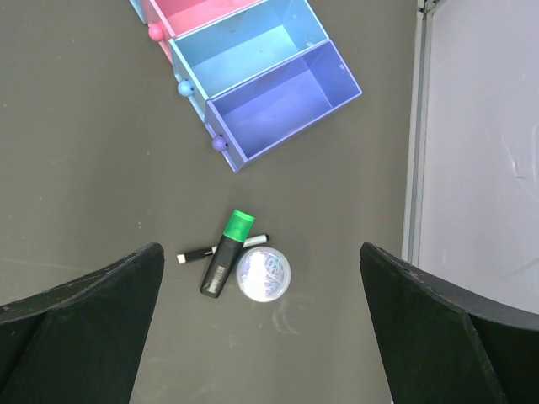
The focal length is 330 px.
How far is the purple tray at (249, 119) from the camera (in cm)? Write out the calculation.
Real size: about 17.8 cm
Opposite edges: (213, 141), (343, 62)
Apparent size = sqrt((343 - 213)^2 + (141 - 62)^2) = 152 px
Distance = focal length * real size / apparent size = 330 * 17.8 / 152 = 38.6 cm
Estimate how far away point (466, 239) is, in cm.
41.9
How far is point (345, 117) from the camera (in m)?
0.458
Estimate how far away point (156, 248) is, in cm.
14.0
